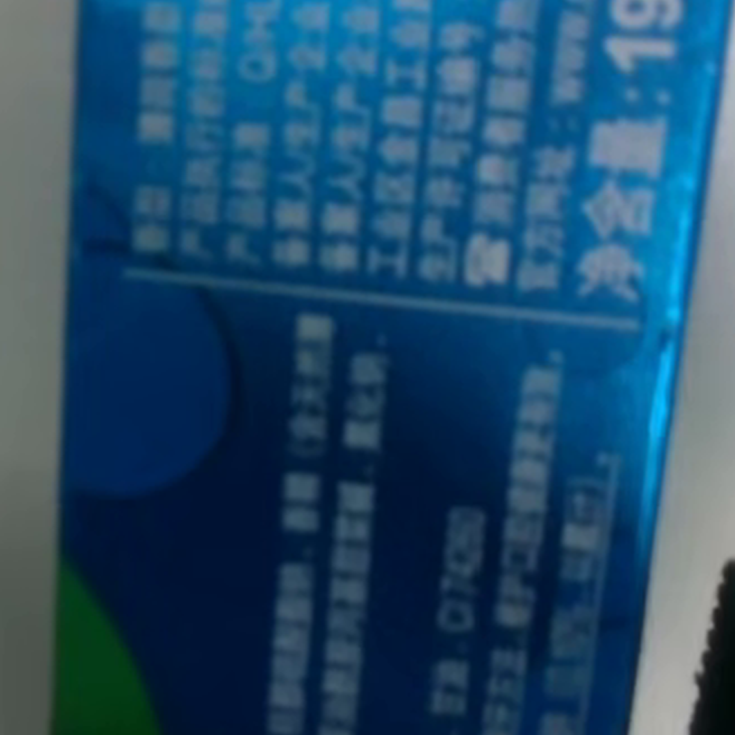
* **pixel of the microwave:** no microwave visible
* **box (x, y):** 370,350
